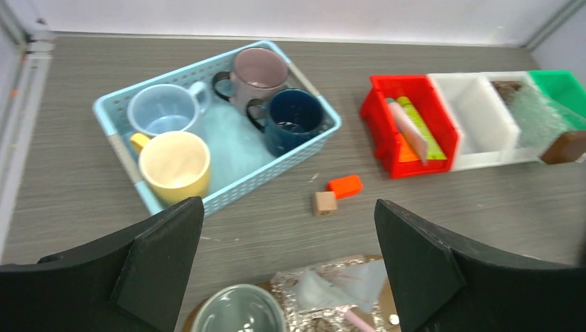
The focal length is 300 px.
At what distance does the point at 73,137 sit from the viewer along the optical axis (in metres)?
0.46

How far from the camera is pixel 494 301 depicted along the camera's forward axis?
6.1 cm

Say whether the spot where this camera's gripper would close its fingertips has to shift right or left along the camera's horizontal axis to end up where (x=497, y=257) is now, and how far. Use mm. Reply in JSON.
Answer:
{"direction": "right", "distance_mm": 54}

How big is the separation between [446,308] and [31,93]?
0.64 metres

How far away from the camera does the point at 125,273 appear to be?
0.08 m

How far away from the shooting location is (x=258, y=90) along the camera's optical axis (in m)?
0.46

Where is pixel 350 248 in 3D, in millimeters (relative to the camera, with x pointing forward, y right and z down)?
(456, 87, 125)

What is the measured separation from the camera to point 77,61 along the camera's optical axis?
1.727 ft

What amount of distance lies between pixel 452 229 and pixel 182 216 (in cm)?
50.3

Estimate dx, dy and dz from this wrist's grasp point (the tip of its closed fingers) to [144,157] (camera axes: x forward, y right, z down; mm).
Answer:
(204, -174, -30)

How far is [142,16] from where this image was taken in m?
0.57

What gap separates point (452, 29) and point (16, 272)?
891 mm

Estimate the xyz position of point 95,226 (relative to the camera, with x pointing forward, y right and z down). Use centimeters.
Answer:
(40.6, -27.1, 8.2)

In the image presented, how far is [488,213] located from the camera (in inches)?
20.92

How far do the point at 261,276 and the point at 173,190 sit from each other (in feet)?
0.56

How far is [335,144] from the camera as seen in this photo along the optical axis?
0.54 metres

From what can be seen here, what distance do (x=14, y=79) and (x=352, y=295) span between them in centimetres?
64.3

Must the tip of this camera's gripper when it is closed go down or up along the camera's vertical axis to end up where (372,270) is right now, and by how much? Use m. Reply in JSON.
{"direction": "down", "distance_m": 0.073}

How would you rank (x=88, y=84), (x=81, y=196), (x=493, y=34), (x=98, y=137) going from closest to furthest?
(x=81, y=196), (x=98, y=137), (x=88, y=84), (x=493, y=34)

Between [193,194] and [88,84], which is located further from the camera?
[88,84]

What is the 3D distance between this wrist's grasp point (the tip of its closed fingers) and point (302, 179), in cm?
34.9

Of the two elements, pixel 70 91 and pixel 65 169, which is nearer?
pixel 65 169

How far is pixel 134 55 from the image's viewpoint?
554mm

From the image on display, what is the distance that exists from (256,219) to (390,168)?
0.800 feet

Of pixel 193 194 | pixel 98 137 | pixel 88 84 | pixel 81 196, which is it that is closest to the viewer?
pixel 193 194

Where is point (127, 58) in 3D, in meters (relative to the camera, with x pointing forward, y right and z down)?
(0.549, -0.307, -0.201)

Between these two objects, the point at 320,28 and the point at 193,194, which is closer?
the point at 193,194
